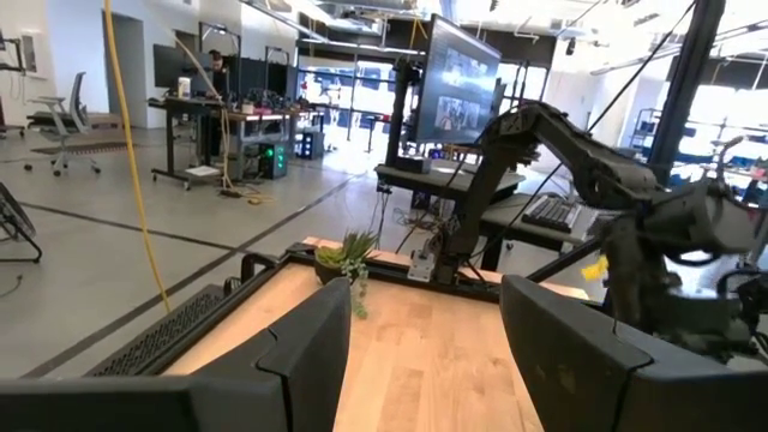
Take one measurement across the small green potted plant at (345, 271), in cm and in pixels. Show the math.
Actual span ≈ 10.9 cm
Edge pixels: (315, 268), (367, 274)
Span in pixels = √((367 − 315)² + (274 − 268)²) = 52 px
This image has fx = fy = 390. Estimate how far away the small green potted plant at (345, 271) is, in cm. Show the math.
Distance from the camera = focal length × actual span ÷ span in pixels = 390 × 10.9 ÷ 52 = 81.8 cm
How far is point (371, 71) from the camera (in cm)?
543.0
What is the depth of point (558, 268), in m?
0.810
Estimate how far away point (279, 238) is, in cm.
325.4
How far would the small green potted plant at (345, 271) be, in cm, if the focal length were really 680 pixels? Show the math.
Distance from the camera = focal length × actual span ÷ span in pixels = 680 × 10.9 ÷ 52 = 142.5 cm
